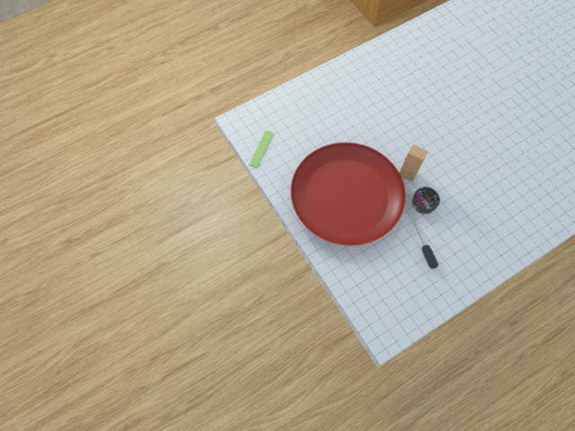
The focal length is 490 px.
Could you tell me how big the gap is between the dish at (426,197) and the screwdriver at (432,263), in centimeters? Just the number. 2.8
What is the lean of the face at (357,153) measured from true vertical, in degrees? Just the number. 57
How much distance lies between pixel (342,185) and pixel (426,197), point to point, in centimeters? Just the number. 18.9
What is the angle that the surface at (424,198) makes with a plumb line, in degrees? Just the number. 90
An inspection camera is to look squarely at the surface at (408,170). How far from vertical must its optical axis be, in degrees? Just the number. 90
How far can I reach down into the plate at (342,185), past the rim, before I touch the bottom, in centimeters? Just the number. 2.4
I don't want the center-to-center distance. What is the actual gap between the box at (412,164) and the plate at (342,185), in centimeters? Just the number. 0.6
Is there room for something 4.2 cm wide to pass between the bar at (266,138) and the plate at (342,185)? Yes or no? yes
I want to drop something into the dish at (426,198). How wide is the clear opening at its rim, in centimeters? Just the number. 5.3
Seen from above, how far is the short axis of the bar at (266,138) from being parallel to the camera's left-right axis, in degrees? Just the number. 21
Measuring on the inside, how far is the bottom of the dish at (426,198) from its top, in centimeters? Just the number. 2.1
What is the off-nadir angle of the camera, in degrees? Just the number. 24
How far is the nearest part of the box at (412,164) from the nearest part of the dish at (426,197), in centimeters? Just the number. 2.8
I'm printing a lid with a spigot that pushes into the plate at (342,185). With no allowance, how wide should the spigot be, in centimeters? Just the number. 25.0
